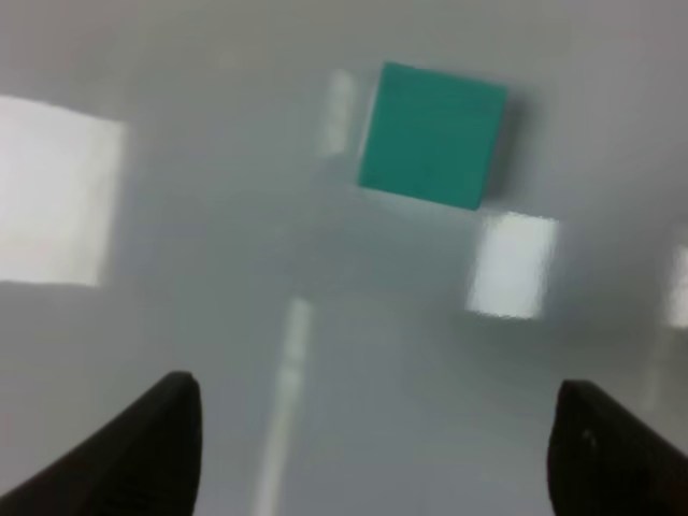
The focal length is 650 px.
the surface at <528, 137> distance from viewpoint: 25.9 cm.
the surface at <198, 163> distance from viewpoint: 27.1 cm.
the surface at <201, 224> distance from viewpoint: 27.2 cm.
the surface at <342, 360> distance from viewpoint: 26.9 cm.
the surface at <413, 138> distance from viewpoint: 22.9 cm.
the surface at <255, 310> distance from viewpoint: 27.2 cm.
